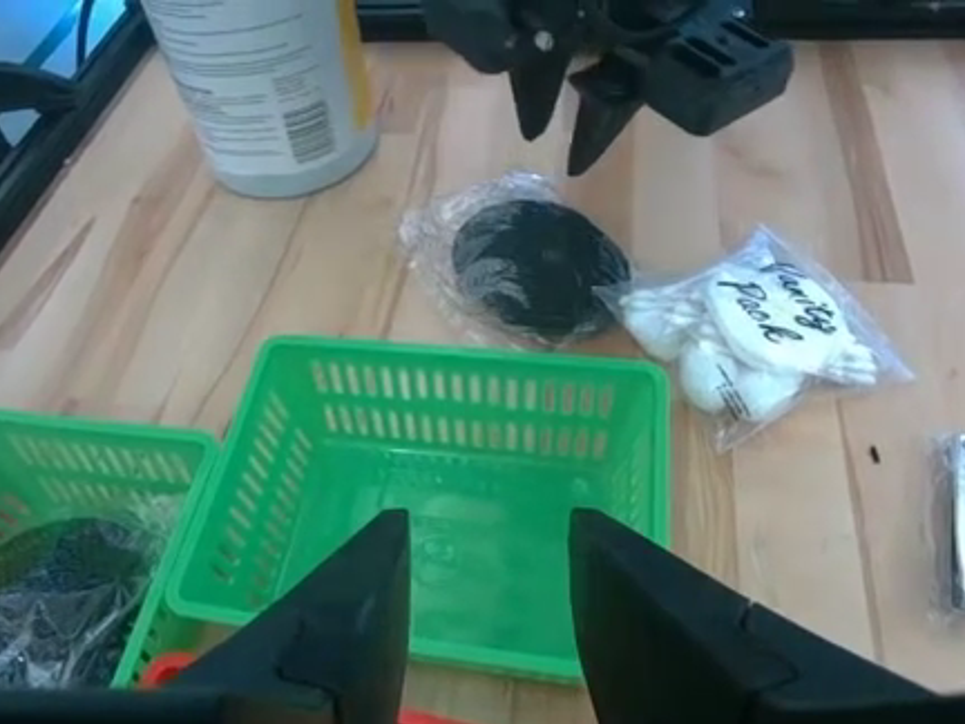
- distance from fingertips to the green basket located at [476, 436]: 189 mm
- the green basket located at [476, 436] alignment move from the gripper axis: right by 7 mm, down by 57 mm
